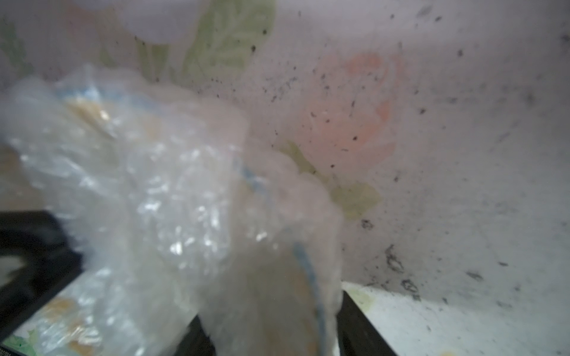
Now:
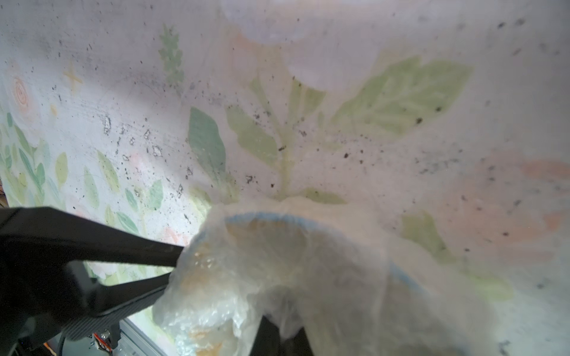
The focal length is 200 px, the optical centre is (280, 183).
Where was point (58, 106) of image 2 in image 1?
out of view
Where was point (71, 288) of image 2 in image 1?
moved
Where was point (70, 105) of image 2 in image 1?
out of view
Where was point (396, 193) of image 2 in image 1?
[258, 130]
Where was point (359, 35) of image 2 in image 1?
out of view
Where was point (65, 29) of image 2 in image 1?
out of view
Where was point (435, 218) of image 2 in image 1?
[296, 143]
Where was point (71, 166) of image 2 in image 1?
out of view
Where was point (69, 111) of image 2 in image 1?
out of view
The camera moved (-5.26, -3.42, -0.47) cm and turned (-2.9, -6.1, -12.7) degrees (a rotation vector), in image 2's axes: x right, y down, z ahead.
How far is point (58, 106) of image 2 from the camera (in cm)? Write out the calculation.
In image 1: out of view, so can't triangulate
Depth by eye ≈ 22.0 cm
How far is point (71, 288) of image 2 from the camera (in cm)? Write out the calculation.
In image 1: it moved, so can't triangulate
Depth by eye ≈ 10.5 cm
